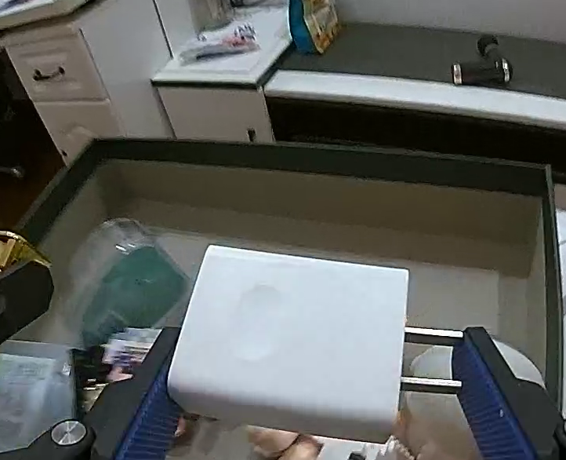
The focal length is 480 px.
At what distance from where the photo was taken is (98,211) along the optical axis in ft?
1.017

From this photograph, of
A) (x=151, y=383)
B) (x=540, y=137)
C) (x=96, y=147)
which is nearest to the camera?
(x=151, y=383)

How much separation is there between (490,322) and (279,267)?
15.1cm

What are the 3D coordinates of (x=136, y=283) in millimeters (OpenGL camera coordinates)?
(-71, -26, -226)

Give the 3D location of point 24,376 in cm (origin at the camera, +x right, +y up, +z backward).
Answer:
(-12.7, -7.2, -20.5)

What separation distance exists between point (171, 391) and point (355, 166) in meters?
0.175

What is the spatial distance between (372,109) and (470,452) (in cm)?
86.1

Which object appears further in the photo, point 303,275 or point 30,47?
point 30,47

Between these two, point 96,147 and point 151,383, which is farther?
point 96,147

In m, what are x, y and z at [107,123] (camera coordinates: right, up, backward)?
(-0.414, 0.244, -1.060)

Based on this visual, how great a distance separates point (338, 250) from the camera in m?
0.266

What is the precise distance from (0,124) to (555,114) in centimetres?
175.2

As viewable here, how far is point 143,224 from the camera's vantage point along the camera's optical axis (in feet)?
1.022

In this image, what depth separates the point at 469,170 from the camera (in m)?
0.224

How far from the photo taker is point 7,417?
0.191 m

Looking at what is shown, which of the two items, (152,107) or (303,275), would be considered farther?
(152,107)

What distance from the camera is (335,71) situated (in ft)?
3.319

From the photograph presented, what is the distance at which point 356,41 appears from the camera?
1.105m

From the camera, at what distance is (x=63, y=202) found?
0.921 ft

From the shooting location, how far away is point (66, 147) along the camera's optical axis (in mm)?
1185

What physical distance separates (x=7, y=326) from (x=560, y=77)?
1054 mm

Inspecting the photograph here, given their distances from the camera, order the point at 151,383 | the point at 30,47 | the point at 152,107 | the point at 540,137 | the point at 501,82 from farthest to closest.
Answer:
1. the point at 152,107
2. the point at 30,47
3. the point at 501,82
4. the point at 540,137
5. the point at 151,383

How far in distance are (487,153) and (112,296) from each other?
2.750 ft
